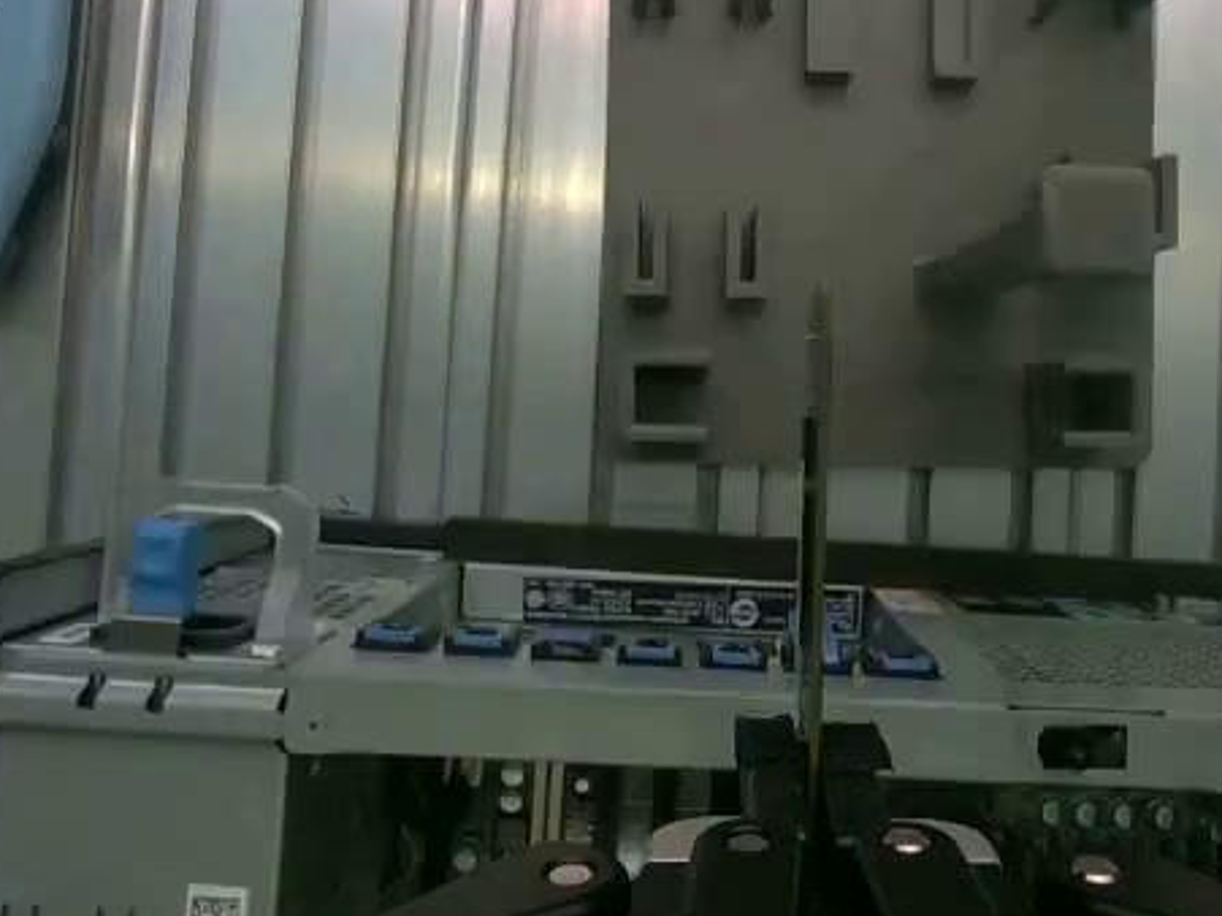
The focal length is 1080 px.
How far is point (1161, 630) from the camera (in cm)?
34.1
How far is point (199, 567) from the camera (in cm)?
24.0
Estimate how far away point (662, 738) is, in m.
0.229
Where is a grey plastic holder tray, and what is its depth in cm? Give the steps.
Pixel: (881, 96)
Edge pixels: (608, 173), (1171, 181)
Apparent span = √((1171 − 608)² + (181 − 173)²) = 563 px
Actual span ≈ 20.0 cm
Distance from the camera = focal length × actual span ÷ apparent span = 1080 × 20.0 ÷ 563 = 38.4 cm
